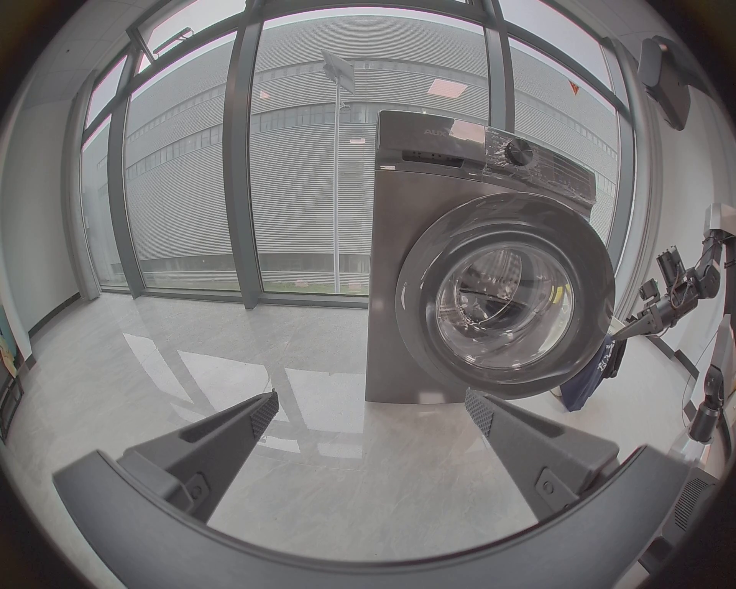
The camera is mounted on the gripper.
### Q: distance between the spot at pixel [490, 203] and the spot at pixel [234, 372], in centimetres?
106.5 centimetres

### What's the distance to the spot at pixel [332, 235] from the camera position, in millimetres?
1156 millimetres

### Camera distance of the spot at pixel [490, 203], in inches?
14.0 inches

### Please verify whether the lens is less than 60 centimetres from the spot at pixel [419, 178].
Yes

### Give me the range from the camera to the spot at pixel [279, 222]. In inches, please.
44.2 inches

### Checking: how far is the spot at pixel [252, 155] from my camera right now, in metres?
0.938 metres

